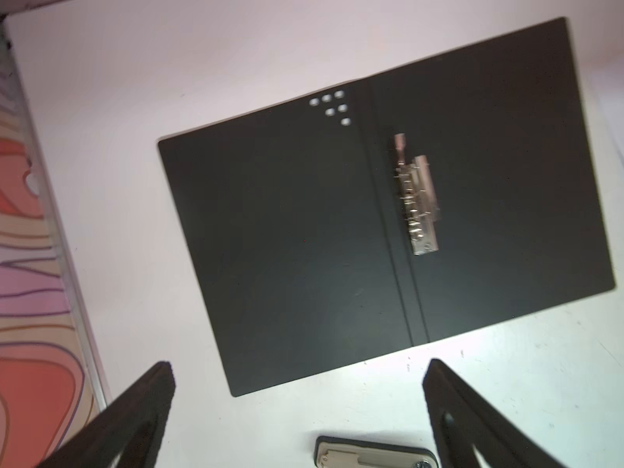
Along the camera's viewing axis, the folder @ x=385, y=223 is 321 millimetres out.
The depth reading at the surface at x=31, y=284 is 301 millimetres.
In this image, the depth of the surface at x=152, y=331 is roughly 313 millimetres.
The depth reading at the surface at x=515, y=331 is 345 millimetres.
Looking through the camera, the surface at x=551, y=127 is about 325 millimetres away.
